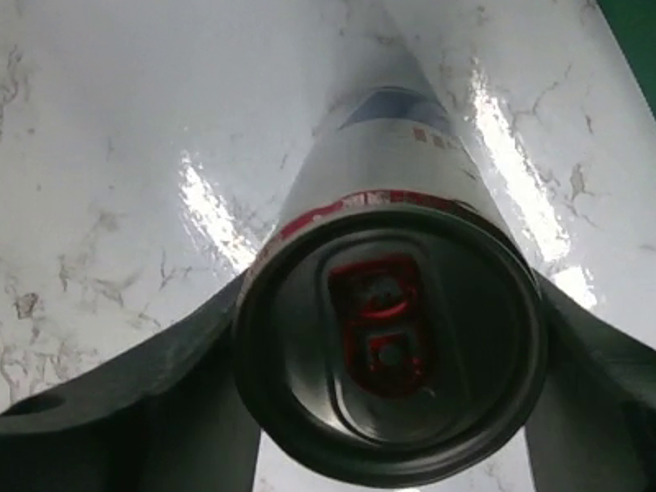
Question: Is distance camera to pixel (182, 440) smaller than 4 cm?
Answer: No

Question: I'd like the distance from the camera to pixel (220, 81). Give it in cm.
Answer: 22.4 cm

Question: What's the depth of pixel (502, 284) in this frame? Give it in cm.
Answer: 10.2 cm

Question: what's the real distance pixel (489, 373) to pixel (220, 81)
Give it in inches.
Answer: 6.1 in

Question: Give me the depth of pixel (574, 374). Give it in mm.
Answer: 91 mm

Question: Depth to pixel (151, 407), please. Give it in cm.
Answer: 7.8 cm

